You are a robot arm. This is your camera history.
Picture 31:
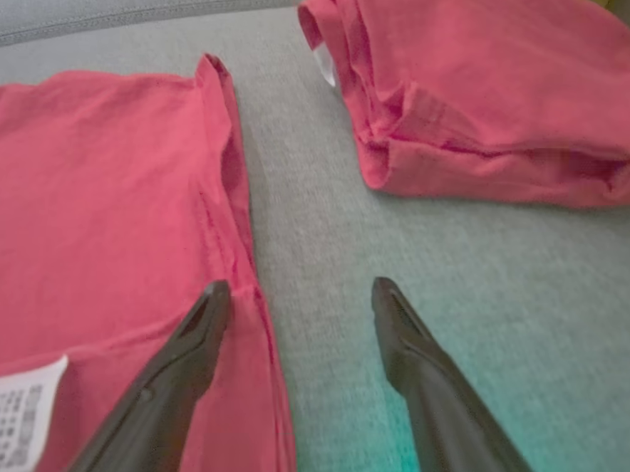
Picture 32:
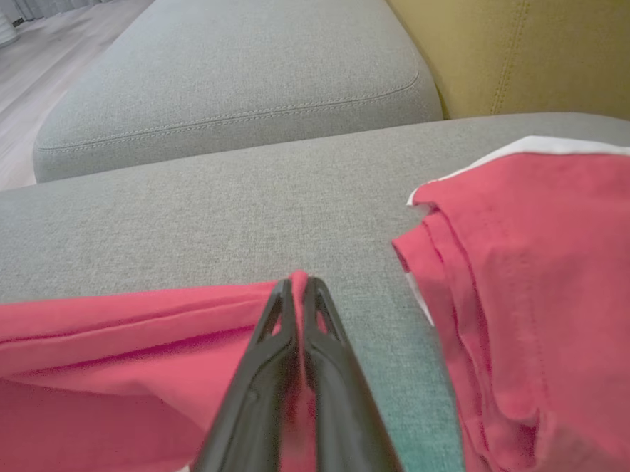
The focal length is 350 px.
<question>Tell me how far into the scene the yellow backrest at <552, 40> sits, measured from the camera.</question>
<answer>33.6 cm.</answer>
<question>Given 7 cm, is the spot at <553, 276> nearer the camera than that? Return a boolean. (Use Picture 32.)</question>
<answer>False</answer>
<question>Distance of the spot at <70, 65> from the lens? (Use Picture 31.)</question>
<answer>21.4 cm.</answer>
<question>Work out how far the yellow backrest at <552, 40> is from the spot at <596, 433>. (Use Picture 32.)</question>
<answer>36.3 cm.</answer>
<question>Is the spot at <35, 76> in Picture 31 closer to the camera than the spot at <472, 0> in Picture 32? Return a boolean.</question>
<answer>True</answer>
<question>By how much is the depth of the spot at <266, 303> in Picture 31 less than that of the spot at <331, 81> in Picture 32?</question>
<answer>30.7 cm.</answer>
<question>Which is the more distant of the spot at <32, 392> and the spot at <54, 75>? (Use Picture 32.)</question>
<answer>The spot at <54, 75>.</answer>
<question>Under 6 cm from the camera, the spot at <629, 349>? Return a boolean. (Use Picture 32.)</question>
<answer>False</answer>
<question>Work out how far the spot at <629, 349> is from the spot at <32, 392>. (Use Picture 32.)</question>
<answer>19.5 cm.</answer>
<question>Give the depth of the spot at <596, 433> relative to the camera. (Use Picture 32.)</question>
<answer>9.5 cm.</answer>
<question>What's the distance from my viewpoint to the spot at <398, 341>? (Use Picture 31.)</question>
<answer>8.1 cm.</answer>
